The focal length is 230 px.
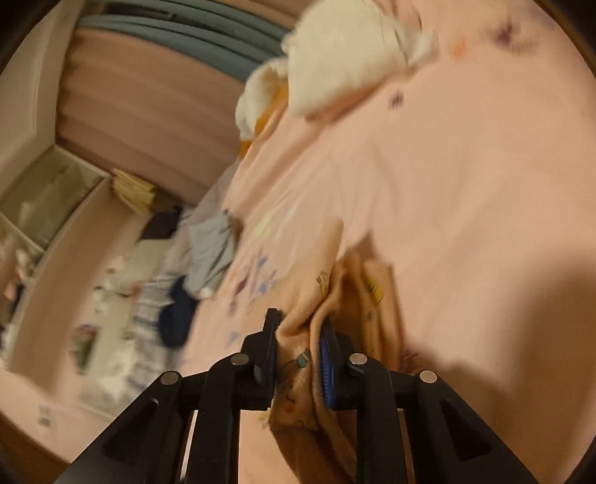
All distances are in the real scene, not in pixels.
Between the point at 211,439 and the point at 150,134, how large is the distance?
175.0 cm

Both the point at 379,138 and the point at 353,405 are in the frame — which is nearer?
the point at 353,405

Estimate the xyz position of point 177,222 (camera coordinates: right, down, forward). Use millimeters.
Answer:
(-776, -137, 1365)

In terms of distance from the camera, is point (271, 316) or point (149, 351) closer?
point (271, 316)

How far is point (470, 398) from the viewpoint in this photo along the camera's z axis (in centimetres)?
6.2

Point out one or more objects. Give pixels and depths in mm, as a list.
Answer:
- peach cartoon-print garment (297, 369): 88 mm

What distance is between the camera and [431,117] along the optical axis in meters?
0.17

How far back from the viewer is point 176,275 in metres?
0.95

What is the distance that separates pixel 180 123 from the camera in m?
1.22

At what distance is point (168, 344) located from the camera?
0.74 m

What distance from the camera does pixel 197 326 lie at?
64.3cm

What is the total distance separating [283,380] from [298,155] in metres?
0.49

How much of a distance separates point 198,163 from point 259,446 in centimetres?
160.5

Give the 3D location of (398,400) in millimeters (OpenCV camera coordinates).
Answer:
(35, 54, 61)

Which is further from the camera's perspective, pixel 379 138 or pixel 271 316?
pixel 379 138

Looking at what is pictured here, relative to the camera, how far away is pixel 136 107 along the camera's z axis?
1.08 metres

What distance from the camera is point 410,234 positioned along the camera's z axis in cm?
14.6

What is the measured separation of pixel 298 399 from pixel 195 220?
1.16 metres
